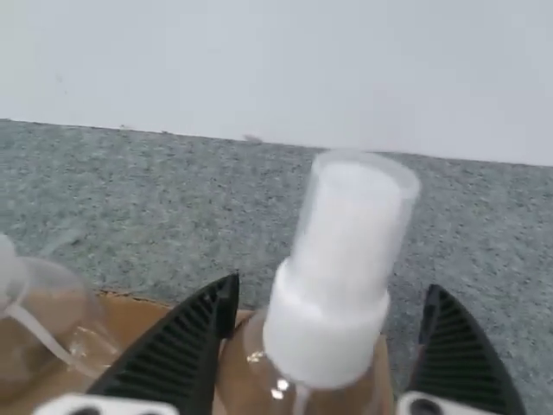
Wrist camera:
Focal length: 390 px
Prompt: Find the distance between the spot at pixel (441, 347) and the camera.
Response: Estimated at 91 millimetres.

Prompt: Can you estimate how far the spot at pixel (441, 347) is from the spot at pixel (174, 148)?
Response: About 371 millimetres.

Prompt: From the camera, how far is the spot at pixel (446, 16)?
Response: The camera is 322 millimetres from the spot at pixel (446, 16).

